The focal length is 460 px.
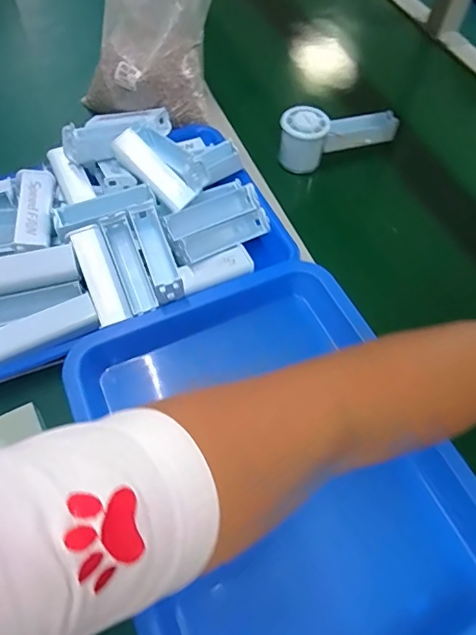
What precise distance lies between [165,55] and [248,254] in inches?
10.41

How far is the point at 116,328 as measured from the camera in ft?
1.38

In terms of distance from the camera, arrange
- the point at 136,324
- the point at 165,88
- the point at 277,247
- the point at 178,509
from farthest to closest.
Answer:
the point at 165,88
the point at 277,247
the point at 136,324
the point at 178,509

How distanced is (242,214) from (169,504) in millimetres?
351

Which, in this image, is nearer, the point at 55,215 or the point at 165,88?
the point at 55,215

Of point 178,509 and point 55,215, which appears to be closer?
point 178,509

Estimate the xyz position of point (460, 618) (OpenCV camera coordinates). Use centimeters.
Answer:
(14.9, 20.3, 31.0)

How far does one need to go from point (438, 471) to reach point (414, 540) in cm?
6.2

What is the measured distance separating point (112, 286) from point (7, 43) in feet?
1.87

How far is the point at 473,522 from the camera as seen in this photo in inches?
14.09

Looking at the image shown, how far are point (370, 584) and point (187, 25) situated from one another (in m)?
0.59

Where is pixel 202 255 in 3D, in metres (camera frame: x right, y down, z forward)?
(-0.035, -0.063, 0.462)

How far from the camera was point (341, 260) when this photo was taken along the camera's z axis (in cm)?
63.0

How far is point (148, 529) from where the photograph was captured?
17.4 cm

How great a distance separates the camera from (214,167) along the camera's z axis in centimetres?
50.6

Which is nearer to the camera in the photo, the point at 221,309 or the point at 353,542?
the point at 353,542

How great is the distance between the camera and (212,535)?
0.19m

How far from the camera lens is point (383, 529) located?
0.38 metres

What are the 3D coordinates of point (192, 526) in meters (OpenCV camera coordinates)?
(-0.018, 0.084, 0.186)

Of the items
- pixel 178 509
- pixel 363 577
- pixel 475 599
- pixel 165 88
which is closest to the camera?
pixel 178 509

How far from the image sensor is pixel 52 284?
0.43 m

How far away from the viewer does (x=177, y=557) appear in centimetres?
18.4

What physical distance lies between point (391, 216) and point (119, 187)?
1.178 ft
